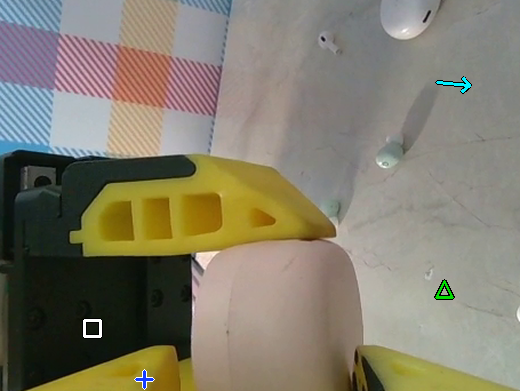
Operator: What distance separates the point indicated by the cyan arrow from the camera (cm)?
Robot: 28.0 centimeters.
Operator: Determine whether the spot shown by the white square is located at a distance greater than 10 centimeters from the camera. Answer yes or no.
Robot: Yes.
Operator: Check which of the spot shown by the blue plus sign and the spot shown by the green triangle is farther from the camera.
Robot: The spot shown by the green triangle.
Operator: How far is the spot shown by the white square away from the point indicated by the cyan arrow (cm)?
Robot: 25.5 centimeters.
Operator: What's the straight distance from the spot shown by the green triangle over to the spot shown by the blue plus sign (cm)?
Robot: 25.2 centimeters.
